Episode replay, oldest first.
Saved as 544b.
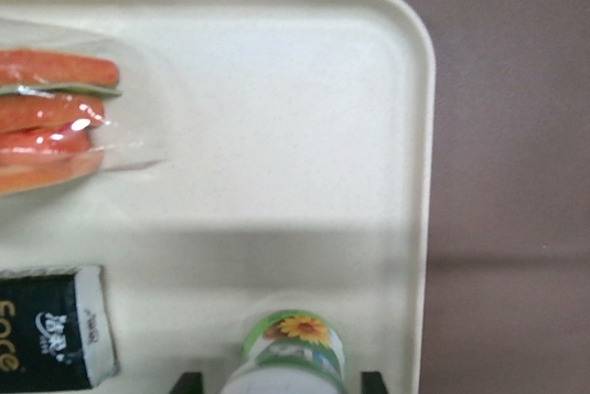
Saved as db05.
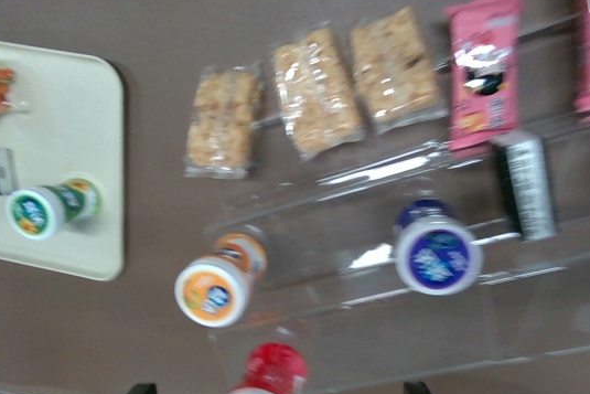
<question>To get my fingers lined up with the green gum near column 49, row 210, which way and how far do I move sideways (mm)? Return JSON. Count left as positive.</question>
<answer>{"left_mm": 264}</answer>
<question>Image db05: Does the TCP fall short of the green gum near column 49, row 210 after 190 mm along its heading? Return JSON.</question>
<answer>{"result": true}</answer>
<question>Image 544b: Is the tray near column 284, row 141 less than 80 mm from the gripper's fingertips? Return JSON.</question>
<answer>{"result": false}</answer>
